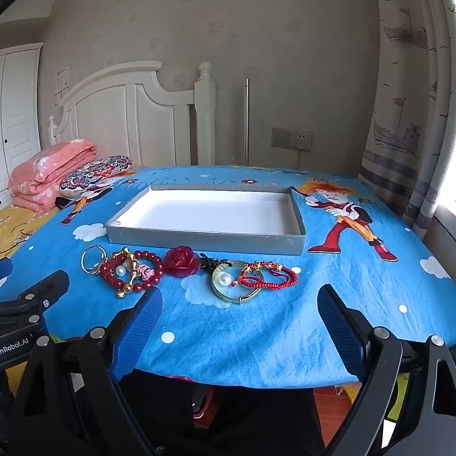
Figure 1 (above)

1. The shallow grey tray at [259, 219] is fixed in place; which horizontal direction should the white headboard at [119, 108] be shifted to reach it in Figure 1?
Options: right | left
right
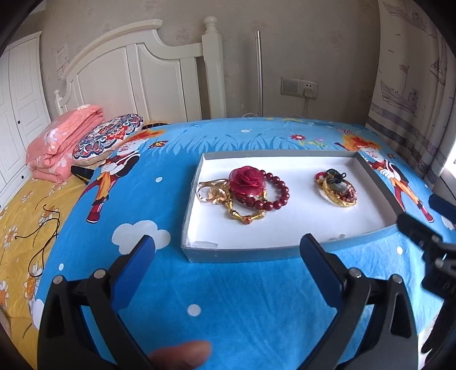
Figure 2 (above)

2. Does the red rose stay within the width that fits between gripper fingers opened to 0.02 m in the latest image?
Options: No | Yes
No
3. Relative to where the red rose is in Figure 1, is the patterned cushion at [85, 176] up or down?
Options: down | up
up
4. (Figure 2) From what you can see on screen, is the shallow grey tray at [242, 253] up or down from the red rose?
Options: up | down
down
